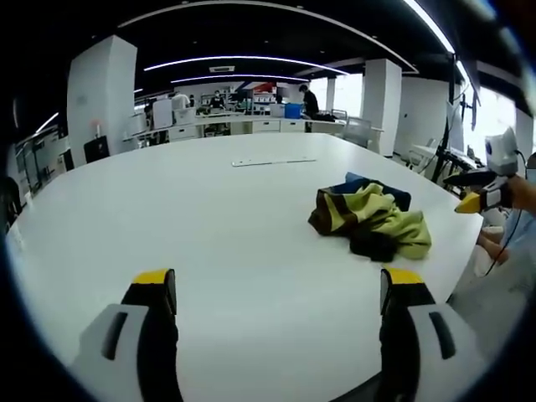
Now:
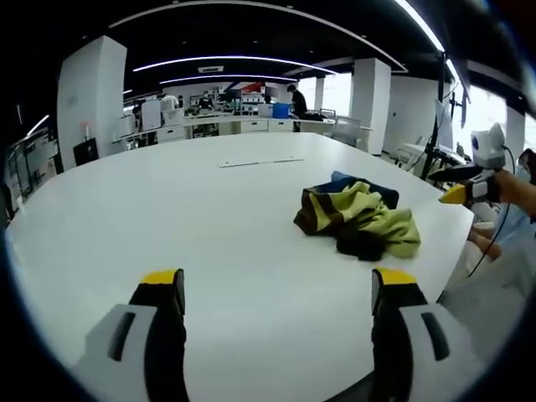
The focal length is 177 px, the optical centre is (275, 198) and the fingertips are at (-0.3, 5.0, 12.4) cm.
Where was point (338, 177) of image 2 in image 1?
[352, 178]
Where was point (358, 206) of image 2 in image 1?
[372, 207]
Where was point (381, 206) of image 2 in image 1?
[394, 208]
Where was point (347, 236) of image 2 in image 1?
[360, 237]
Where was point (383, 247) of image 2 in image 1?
[394, 248]
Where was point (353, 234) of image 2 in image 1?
[366, 234]
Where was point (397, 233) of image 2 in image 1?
[409, 235]
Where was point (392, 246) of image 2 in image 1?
[403, 248]
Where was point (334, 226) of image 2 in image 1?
[348, 227]
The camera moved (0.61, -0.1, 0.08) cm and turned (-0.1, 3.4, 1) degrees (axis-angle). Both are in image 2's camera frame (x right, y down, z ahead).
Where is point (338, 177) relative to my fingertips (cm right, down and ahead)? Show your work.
Same point in image 1: (352, 178)
Lens distortion: small
Corrected for the turn = (352, 178) rotated by (0.1, -3.4, -1) degrees = (339, 177)
Shift in x = 339 - 338 = 1 px, too small to triangulate
Depth by eye ≈ 33.7 cm
Right of the camera ≈ 12.6 cm
Down from the camera ≈ -4.2 cm
Offset = (right, down, depth) - fingertips = (12.6, -4.2, 33.7) - (-0.3, 5.0, 12.4) = (12.9, -9.2, 21.3) cm
Is that point where the fingertips would close? no
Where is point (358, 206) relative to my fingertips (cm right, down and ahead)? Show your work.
Same point in image 1: (372, 207)
Lens distortion: too large to triangulate
Depth by eye ≈ 25.8 cm
Right of the camera ≈ 13.1 cm
Down from the camera ≈ 1.3 cm
Offset = (right, down, depth) - fingertips = (13.1, 1.3, 25.8) - (-0.3, 5.0, 12.4) = (13.4, -3.7, 13.4) cm
Is that point where the fingertips would close? no
